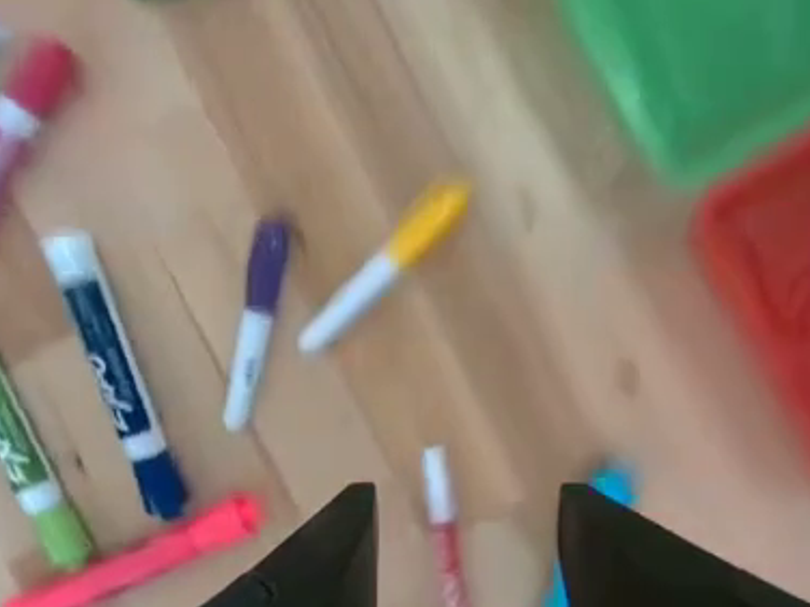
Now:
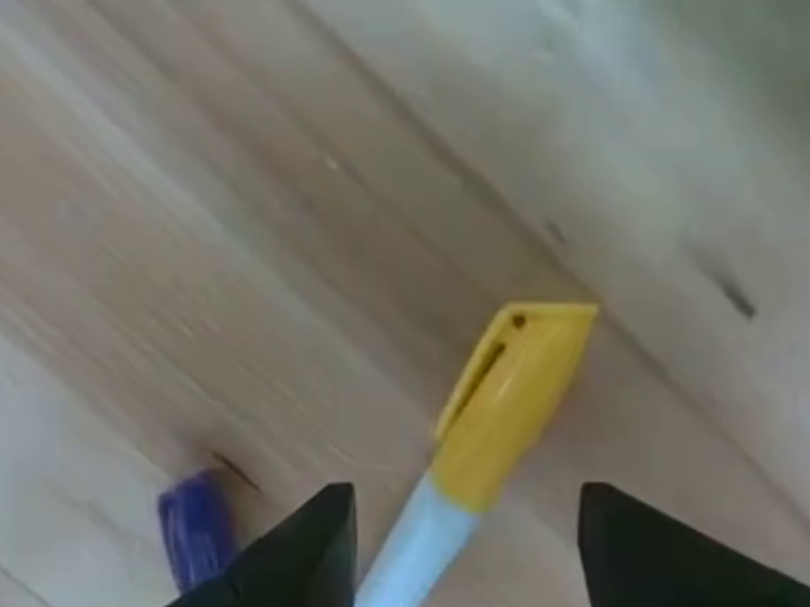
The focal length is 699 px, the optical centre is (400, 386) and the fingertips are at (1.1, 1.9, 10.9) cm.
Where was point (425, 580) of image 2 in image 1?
[364, 298]
